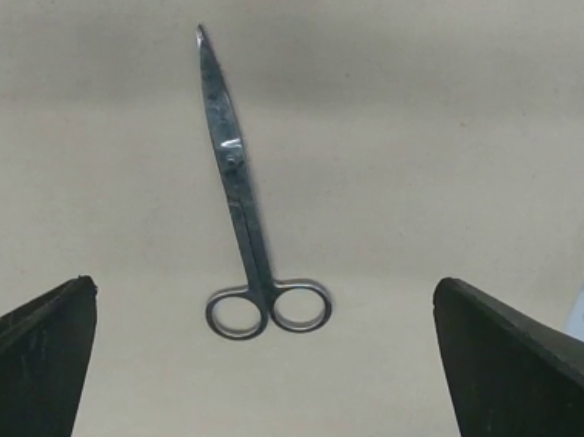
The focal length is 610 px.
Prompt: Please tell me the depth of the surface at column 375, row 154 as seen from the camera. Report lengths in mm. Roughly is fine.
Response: around 217 millimeters

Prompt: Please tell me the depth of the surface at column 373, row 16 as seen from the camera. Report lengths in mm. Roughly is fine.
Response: around 189 millimeters

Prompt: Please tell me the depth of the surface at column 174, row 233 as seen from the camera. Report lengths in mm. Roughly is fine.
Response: around 234 millimeters

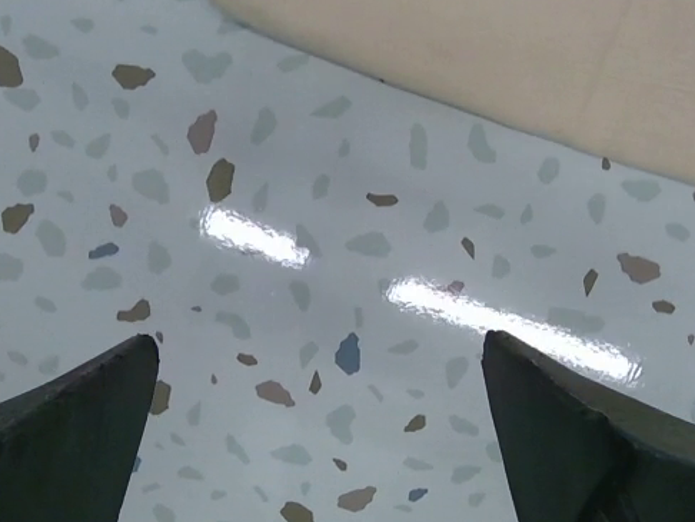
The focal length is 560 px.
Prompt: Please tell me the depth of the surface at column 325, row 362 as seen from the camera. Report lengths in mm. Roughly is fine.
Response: around 276 millimeters

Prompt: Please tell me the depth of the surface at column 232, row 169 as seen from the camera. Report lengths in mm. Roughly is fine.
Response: around 255 millimeters

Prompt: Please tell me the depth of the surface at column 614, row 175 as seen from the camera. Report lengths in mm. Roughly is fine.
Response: around 240 millimeters

